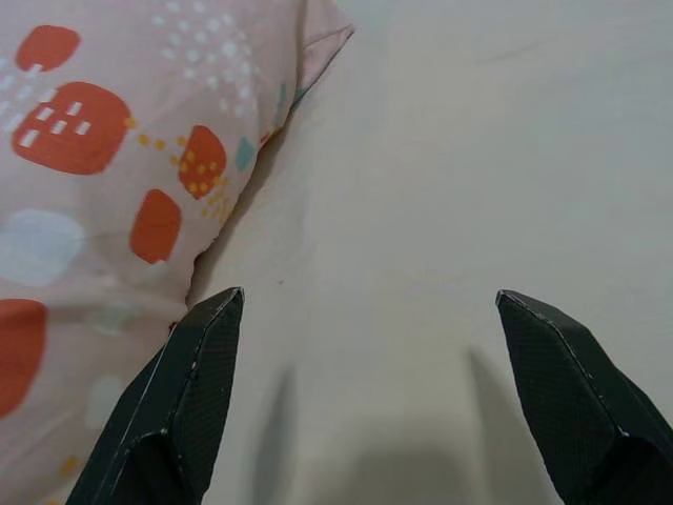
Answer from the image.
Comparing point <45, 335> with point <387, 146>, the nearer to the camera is point <45, 335>.
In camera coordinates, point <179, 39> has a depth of 0.242 metres.
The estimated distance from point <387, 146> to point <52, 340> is 0.198 metres.
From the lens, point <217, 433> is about 0.085 metres away.
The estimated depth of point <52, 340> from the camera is 0.167 metres.
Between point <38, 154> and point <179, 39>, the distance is 0.105 metres.
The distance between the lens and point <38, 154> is 0.184 metres.
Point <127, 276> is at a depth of 0.201 metres.
